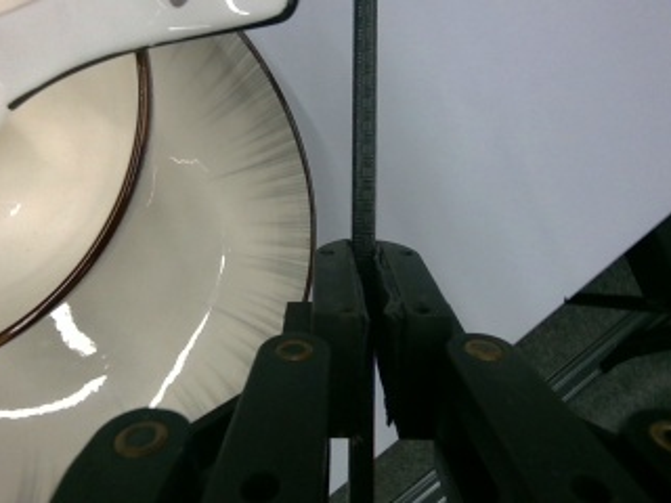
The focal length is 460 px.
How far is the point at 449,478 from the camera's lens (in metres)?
0.070

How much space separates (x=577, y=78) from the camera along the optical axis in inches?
7.97

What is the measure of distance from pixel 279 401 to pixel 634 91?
0.753 ft

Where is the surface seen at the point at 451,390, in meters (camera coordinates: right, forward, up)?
(0.017, 0.069, -0.021)

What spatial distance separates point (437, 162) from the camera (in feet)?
0.611

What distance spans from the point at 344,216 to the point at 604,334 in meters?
1.095

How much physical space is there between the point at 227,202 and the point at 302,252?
31mm

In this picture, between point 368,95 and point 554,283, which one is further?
point 554,283

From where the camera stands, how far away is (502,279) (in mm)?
199

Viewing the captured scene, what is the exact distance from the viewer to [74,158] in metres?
0.130

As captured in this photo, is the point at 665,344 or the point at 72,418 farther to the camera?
the point at 665,344

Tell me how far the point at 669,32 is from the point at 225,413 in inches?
10.20

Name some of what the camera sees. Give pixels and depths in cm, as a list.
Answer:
- black chopstick (363, 126): 8.8 cm
- bowl (7, 242): 12.7 cm

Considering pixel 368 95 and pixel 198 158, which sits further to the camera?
pixel 198 158

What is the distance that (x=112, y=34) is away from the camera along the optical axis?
8.2cm

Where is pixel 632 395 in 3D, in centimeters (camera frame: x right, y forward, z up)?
(70.8, 110.0, -34.3)

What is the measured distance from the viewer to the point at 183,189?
0.152 meters

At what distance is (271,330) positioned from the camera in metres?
0.153
